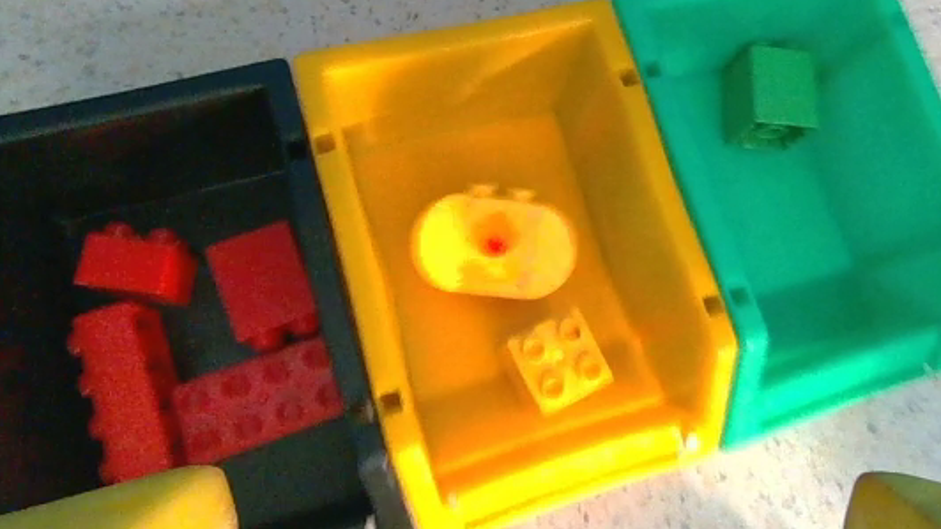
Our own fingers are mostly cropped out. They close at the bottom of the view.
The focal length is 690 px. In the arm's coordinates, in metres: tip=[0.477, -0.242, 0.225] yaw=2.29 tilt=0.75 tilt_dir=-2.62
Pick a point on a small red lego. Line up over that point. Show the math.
Small red lego: pixel (237, 407)
Spot straight below the gripper: (450, 459)
Offset right in the picture ≈ -0.083 m
Offset up in the picture ≈ 0.018 m
Picture right, in the arm's axes = (cos(yaw), sin(yaw)) = (cos(2.29), sin(2.29)) = (-0.659, 0.752)
Picture up, in the arm's axes = (-sin(yaw), cos(yaw)) = (-0.752, -0.659)
Move = offset right * picture right + offset up * picture up = -0.083 * (-0.659, 0.752) + 0.018 * (-0.752, -0.659) = (0.041, -0.074) m
Goal = tip + move = (0.477, -0.242) + (0.041, -0.074) = (0.518, -0.316) m
Distance to move = sqrt(0.041^2 + (-0.074)^2) = 0.085 m
Lined up to begin with (within 0.02 m)? 0.085 >= 0.02, so no
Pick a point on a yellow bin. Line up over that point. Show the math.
Yellow bin: pixel (524, 105)
Spot straight below the gripper: (450, 459)
Offset right in the picture ≈ 0.026 m
Offset up in the picture ≈ 0.153 m
Picture right, in the arm's axes = (cos(yaw), sin(yaw)) = (cos(2.29), sin(2.29)) = (-0.659, 0.752)
Picture up, in the arm's axes = (-sin(yaw), cos(yaw)) = (-0.752, -0.659)
Move = offset right * picture right + offset up * picture up = 0.026 * (-0.659, 0.752) + 0.153 * (-0.752, -0.659) = (-0.132, -0.081) m
Goal = tip + move = (0.477, -0.242) + (-0.132, -0.081) = (0.345, -0.323) m
Distance to move = sqrt((-0.132)^2 + (-0.081)^2) = 0.155 m
Lined up to begin with (within 0.02 m)? 0.155 >= 0.02, so no
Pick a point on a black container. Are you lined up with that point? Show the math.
Black container: pixel (202, 158)
Spot straight below the gripper: (450, 459)
Offset right in the picture ≈ -0.103 m
Offset up in the picture ≈ 0.113 m
Picture right, in the arm's axes = (cos(yaw), sin(yaw)) = (cos(2.29), sin(2.29)) = (-0.659, 0.752)
Picture up, in the arm's axes = (-sin(yaw), cos(yaw)) = (-0.752, -0.659)
Move = offset right * picture right + offset up * picture up = -0.103 * (-0.659, 0.752) + 0.113 * (-0.752, -0.659) = (-0.017, -0.152) m
Goal = tip + move = (0.477, -0.242) + (-0.017, -0.152) = (0.460, -0.394) m
Distance to move = sqrt((-0.017)^2 + (-0.152)^2) = 0.153 m
Lined up (within 0.02 m)? 0.153 >= 0.02, so no
